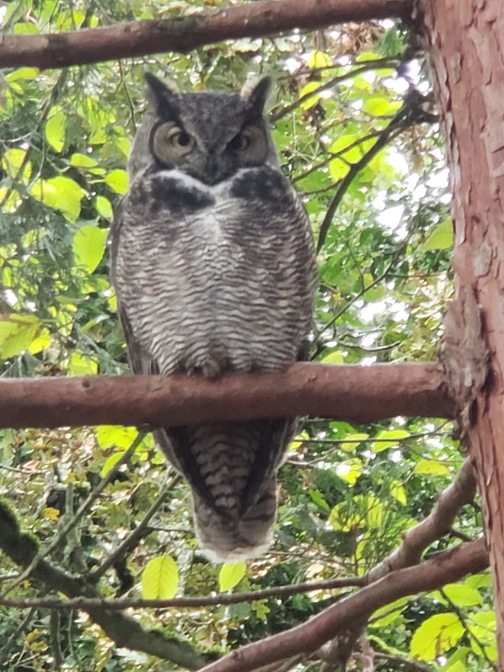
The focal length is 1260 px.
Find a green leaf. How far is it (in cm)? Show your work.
Location: (60, 195)
Endpoints: (34, 184), (80, 204)
Span in the image = sqrt((80 - 34)^2 + (204 - 184)^2) = 50 px
True span: about 6.5 cm
Depth = focal length * true span / span in the image = 1260 * 6.5 / 50 = 163.8 cm
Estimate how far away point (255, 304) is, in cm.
144.9
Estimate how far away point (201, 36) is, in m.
1.242
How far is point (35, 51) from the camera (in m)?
1.228
